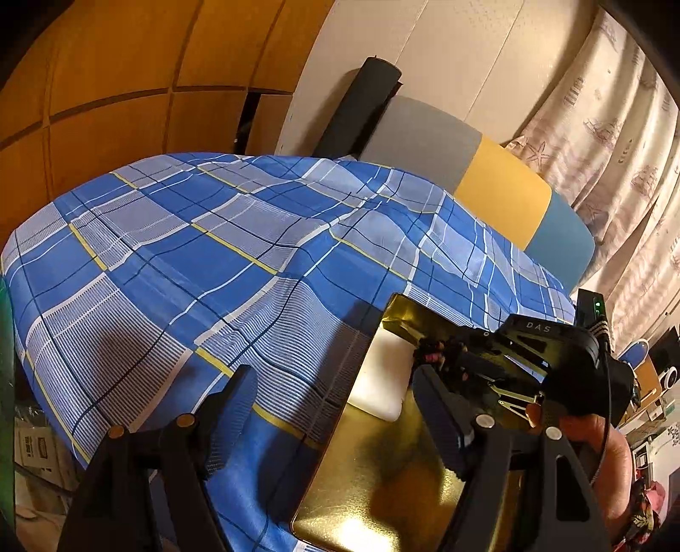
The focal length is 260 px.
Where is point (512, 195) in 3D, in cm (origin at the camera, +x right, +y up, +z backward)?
(68.2, 38.8, -77.5)

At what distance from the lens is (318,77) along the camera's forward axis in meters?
0.937

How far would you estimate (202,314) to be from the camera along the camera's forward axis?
0.240 meters

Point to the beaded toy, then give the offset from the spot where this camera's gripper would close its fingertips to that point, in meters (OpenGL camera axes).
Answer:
[434,350], offset (0.107, -0.023, -0.132)

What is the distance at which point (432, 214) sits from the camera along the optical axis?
0.610m

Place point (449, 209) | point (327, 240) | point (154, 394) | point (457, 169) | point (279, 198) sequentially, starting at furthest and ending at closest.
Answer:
point (457, 169) → point (449, 209) → point (279, 198) → point (327, 240) → point (154, 394)

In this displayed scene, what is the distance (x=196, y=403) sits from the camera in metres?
0.176

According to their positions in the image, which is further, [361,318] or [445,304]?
[445,304]

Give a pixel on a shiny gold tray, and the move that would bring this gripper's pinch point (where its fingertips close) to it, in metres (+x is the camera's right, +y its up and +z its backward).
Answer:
[383, 488], offset (0.044, -0.136, -0.053)

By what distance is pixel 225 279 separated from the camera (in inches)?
11.58

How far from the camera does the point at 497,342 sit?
7.88 inches

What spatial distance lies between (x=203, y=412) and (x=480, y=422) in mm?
94

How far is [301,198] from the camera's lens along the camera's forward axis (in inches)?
19.85

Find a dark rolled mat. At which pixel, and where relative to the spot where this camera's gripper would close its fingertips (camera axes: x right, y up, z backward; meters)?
(361,106), offset (0.113, 0.809, -0.724)

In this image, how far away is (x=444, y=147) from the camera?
31.17 inches

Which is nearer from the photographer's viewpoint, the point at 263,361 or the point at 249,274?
the point at 263,361

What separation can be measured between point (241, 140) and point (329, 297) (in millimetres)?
963

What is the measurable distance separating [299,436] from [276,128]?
1.337m

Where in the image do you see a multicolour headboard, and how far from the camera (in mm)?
[502, 195], 787 mm

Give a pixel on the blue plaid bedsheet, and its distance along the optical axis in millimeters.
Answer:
(191, 263), 289 millimeters

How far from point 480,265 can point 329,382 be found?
52.8cm

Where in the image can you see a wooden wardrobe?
(106,85)

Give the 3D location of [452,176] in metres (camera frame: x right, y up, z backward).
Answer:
(0.437, 0.443, -0.820)
